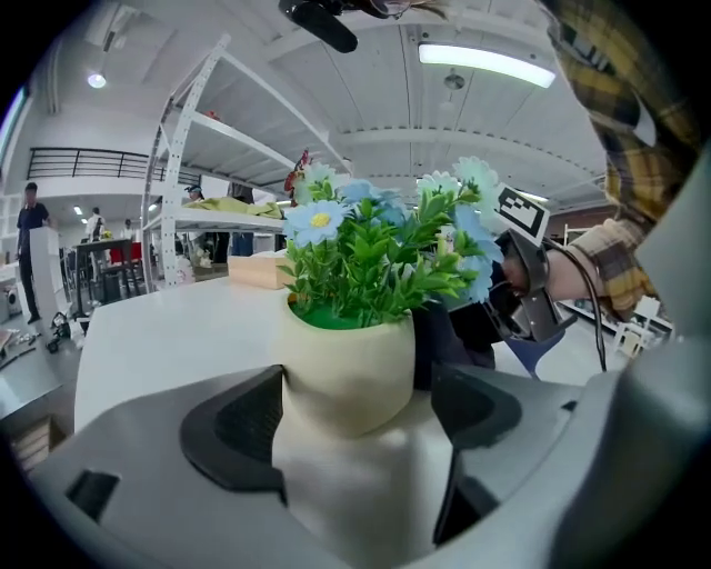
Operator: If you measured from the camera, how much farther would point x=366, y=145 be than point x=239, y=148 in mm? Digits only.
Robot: 1738
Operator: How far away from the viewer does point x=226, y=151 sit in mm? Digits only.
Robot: 636
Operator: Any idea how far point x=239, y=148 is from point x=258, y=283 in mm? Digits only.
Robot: 815
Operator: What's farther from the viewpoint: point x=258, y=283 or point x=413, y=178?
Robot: point x=413, y=178
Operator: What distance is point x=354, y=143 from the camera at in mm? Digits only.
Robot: 2330
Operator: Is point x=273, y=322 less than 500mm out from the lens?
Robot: Yes
